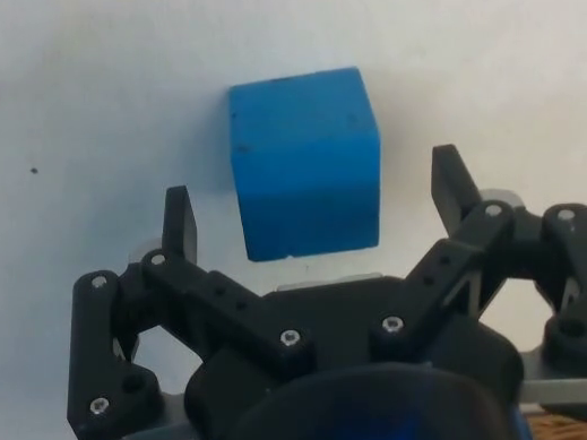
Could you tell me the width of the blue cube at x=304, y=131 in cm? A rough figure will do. 5
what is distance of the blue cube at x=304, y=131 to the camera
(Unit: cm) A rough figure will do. 23
